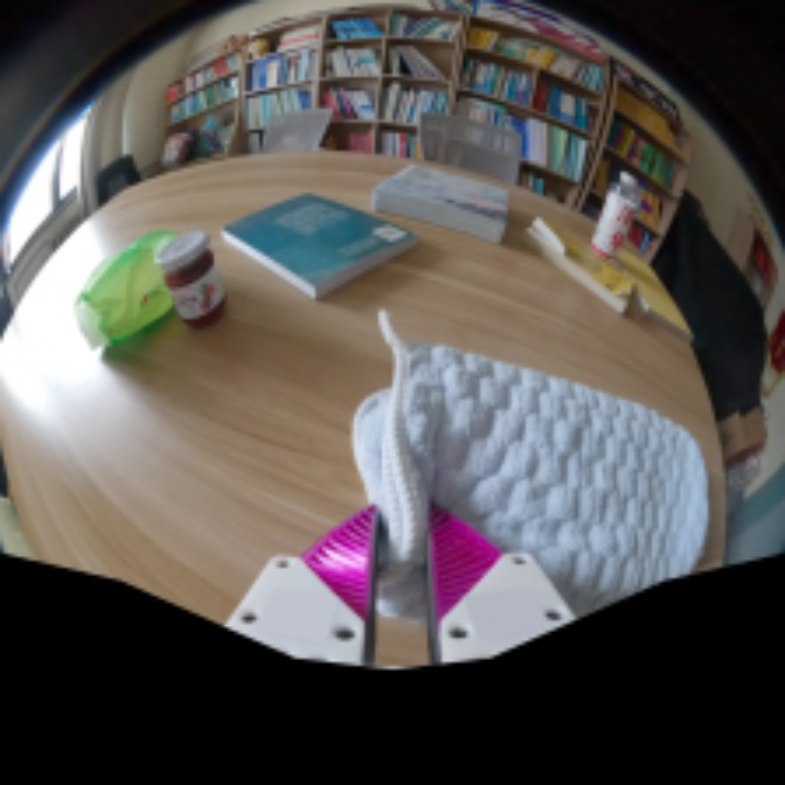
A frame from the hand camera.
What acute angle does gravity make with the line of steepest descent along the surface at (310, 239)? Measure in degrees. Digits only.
90
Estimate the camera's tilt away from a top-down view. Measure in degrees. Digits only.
34
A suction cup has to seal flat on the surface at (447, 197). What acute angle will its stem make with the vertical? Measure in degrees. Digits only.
3
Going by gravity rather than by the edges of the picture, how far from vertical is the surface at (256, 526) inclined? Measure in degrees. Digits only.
90
